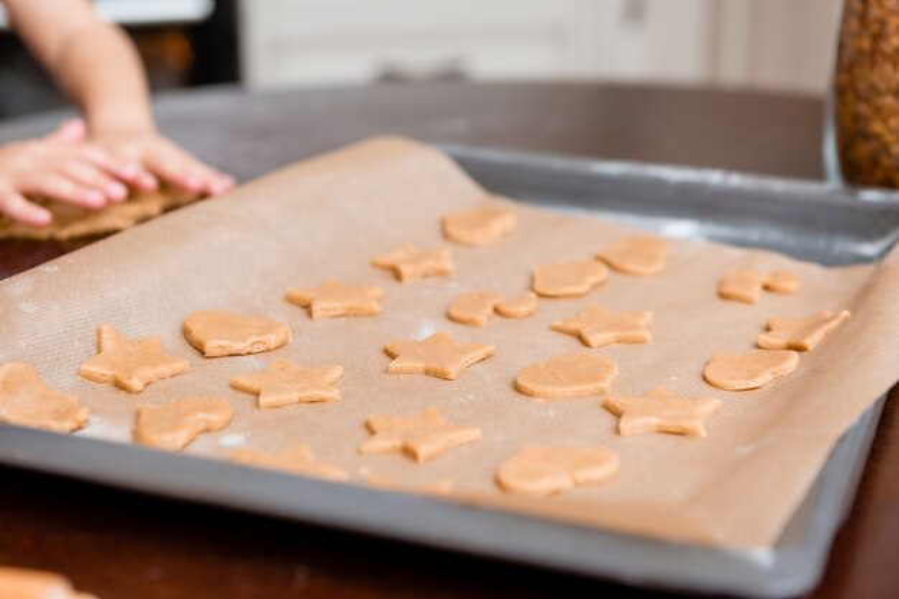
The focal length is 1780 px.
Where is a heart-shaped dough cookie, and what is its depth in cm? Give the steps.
Pixel: (567, 377)
Edge pixels: (516, 382), (616, 371)
Apparent size = √((616 - 516)² + (382 - 371)²) = 101 px
True size ≈ 4.8 cm
Depth = focal length · true size / apparent size = 1780 · 4.8 / 101 = 84.6 cm
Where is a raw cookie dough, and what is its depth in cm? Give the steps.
Pixel: (556, 469)
Edge pixels: (497, 476), (618, 461)
Apparent size = √((618 - 497)² + (476 - 461)²) = 122 px
True size ≈ 5.1 cm
Depth = focal length · true size / apparent size = 1780 · 5.1 / 122 = 74.4 cm
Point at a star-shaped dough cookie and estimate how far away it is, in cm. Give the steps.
Pixel: (415, 435)
Edge pixels: (359, 447), (480, 434)
Apparent size = √((480 - 359)² + (447 - 434)²) = 122 px
True size ≈ 5.3 cm
Depth = focal length · true size / apparent size = 1780 · 5.3 / 122 = 77.3 cm
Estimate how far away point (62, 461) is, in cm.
71.3
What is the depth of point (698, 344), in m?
0.901
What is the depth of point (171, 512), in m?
0.726
